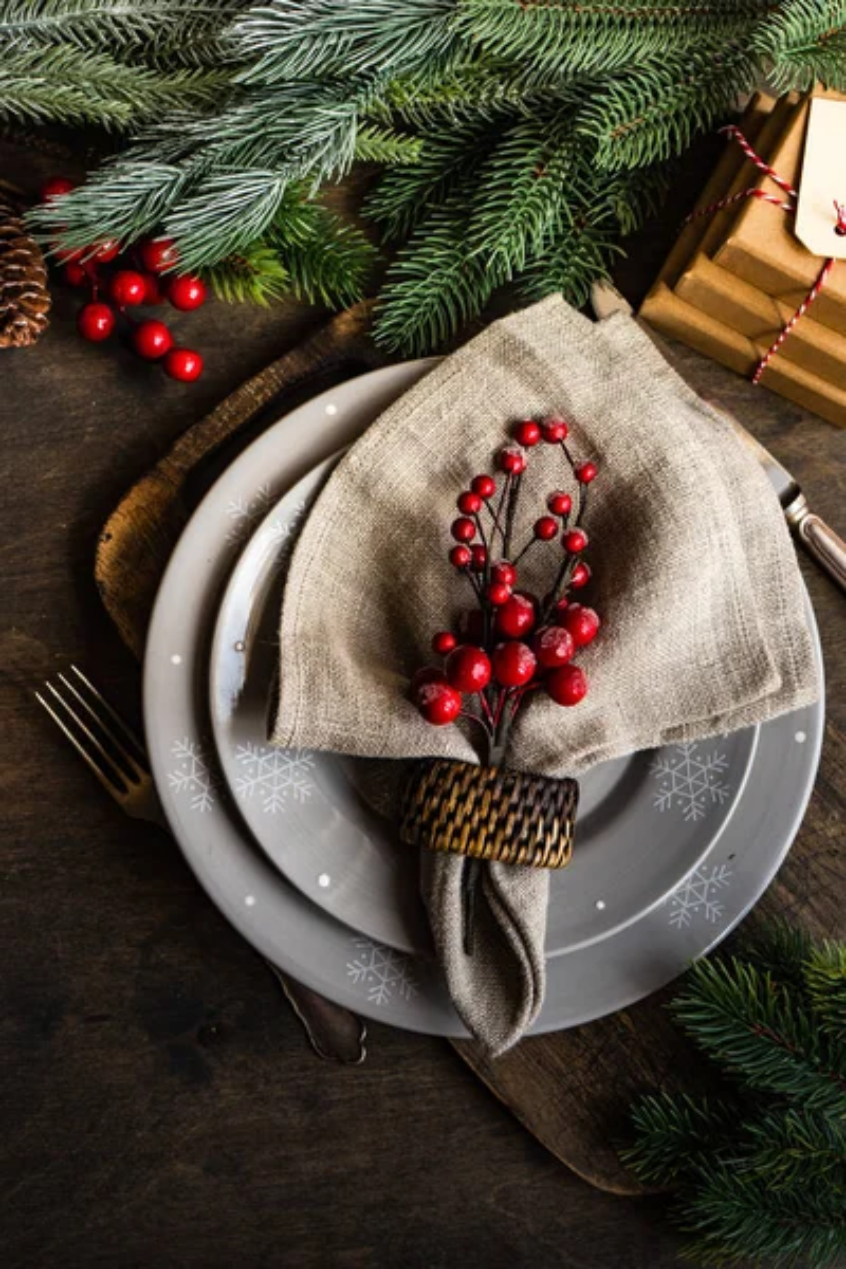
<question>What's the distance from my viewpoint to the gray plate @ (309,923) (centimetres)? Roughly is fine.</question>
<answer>64 cm</answer>
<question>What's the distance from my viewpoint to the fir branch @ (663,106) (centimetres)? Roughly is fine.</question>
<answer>61 cm</answer>
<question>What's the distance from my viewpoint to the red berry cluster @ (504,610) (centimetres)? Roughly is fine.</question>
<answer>58 cm</answer>
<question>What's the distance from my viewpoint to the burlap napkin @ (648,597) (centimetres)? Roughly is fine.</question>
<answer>60 cm</answer>
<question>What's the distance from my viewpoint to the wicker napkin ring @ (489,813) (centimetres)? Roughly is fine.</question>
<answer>59 cm</answer>
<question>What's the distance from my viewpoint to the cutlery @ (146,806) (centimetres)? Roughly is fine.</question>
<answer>66 cm</answer>
